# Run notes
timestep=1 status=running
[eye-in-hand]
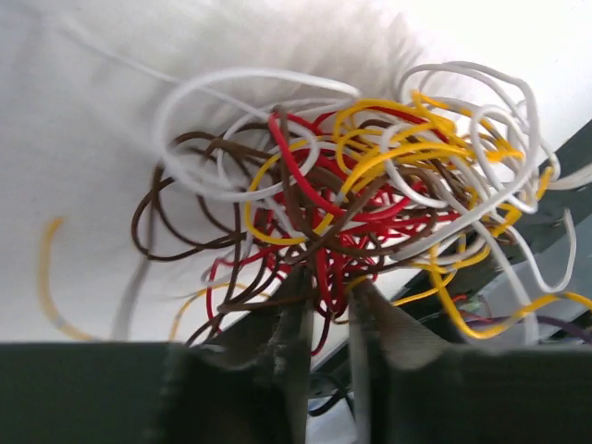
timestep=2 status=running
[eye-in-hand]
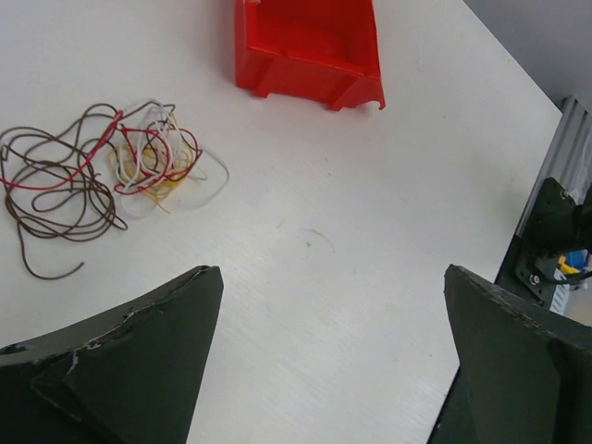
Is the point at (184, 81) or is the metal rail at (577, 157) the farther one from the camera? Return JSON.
{"value": "metal rail at (577, 157)"}
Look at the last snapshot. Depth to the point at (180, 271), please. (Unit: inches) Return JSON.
{"value_in": 14.6}
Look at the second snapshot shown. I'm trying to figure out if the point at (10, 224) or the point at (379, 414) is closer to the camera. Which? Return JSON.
{"value": "point at (10, 224)"}
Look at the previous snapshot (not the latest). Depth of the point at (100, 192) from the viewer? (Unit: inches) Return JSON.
{"value_in": 5.0}
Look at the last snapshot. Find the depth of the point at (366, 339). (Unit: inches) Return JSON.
{"value_in": 16.5}
